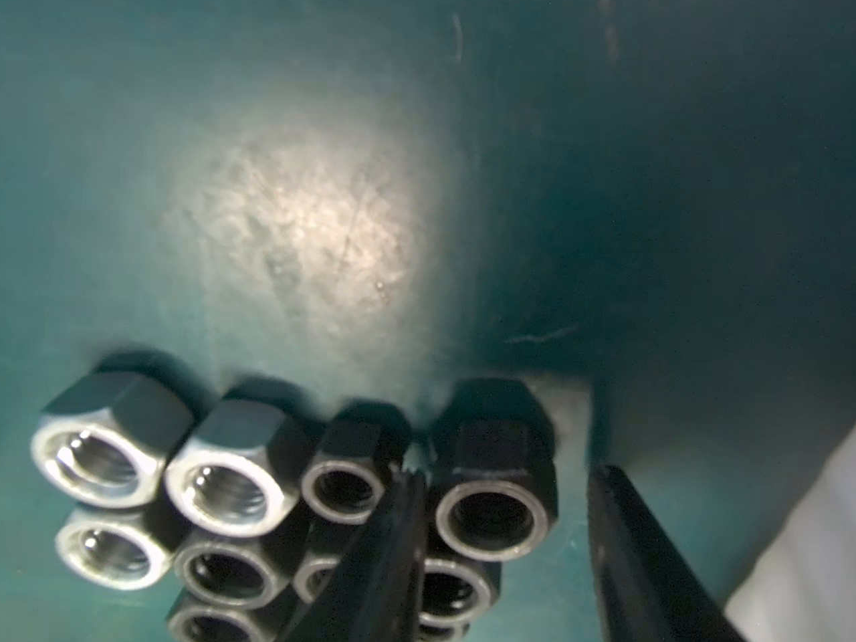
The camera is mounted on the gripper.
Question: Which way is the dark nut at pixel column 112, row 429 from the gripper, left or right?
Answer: left

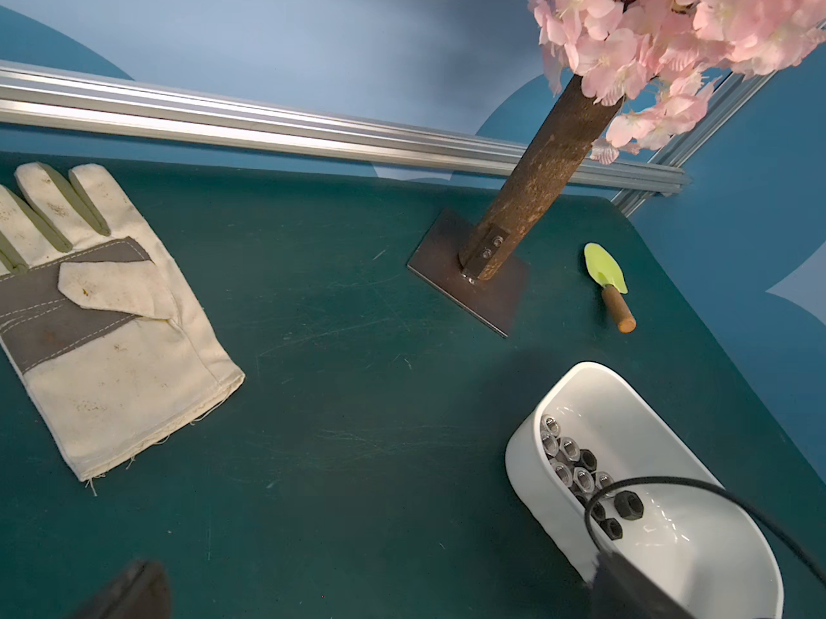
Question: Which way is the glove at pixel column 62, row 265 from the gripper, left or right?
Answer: left

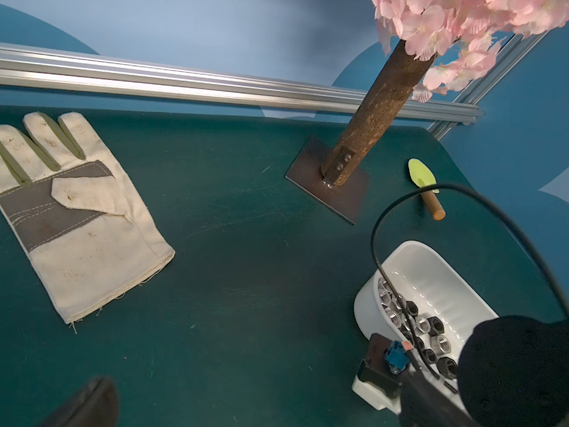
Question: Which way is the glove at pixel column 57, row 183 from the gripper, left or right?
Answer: left

